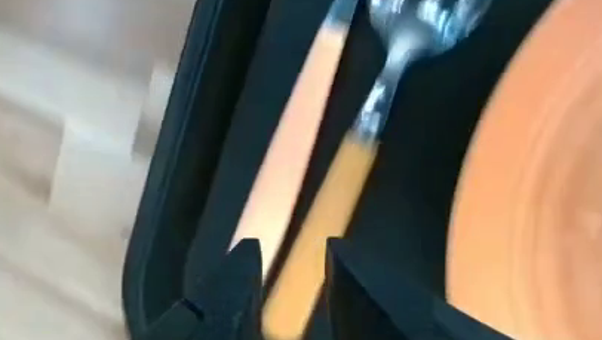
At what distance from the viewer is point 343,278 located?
0.297ft

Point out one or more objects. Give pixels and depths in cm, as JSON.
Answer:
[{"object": "fork", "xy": [295, 129], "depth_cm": 18.7}]

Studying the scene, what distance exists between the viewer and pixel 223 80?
0.197m

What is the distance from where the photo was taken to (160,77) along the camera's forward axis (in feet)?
0.697

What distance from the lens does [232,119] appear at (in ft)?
0.670

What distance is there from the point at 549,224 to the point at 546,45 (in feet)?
0.214

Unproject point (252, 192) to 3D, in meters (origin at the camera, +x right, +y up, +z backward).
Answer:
(-0.020, -0.009, -0.198)

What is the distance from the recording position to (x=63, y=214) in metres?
0.240

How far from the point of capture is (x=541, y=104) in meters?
0.158

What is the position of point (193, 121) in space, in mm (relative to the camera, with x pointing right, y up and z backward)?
(-44, 20, -193)

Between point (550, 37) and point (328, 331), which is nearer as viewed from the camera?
point (550, 37)

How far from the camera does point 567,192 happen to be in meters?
0.175

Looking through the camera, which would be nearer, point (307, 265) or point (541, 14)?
point (541, 14)

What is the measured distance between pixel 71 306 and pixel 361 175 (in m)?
0.175

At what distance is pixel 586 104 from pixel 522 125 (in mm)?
25

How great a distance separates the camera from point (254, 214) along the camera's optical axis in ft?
0.645

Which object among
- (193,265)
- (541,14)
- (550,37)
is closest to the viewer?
(550,37)

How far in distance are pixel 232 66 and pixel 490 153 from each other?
0.338 feet
